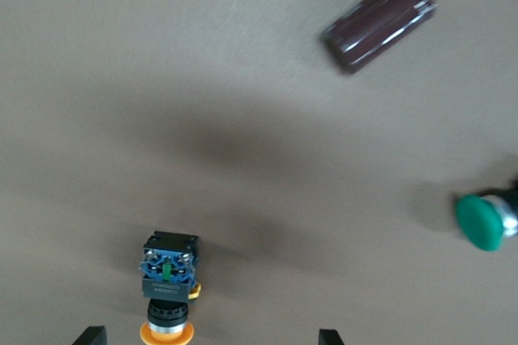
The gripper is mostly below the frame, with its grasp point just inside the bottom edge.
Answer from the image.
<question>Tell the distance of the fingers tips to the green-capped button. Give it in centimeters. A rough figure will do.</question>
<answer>18 cm away.</answer>
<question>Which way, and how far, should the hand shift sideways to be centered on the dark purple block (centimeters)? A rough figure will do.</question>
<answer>Something like 9 cm right.</answer>
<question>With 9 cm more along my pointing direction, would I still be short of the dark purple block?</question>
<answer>No</answer>
